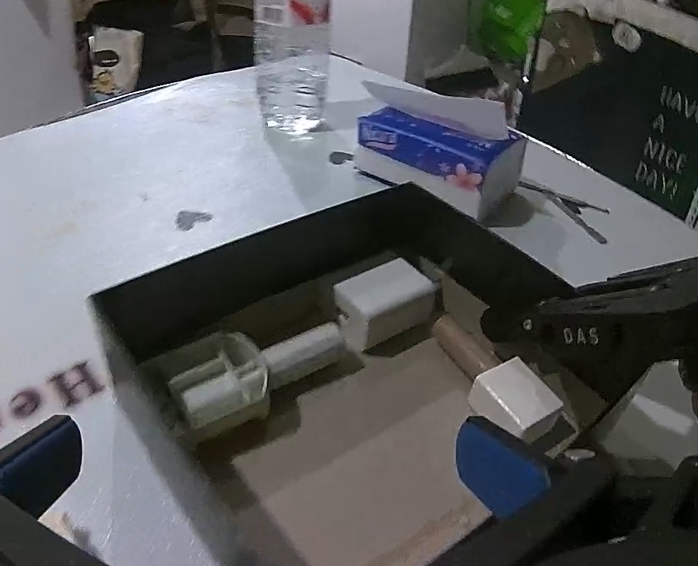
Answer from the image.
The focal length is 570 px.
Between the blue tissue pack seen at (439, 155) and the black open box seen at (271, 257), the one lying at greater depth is the blue tissue pack.
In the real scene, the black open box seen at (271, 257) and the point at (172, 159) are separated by 23.1 centimetres, point to point.
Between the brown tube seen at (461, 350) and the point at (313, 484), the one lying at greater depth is the brown tube seen at (461, 350).
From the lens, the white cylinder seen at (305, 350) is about 27.8 centimetres away.
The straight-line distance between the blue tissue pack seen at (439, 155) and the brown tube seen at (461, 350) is 17.2 centimetres.
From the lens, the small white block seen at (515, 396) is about 26.2 centimetres away.
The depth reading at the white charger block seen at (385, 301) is 29.8 centimetres.
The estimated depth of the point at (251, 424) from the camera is 26.0 centimetres.
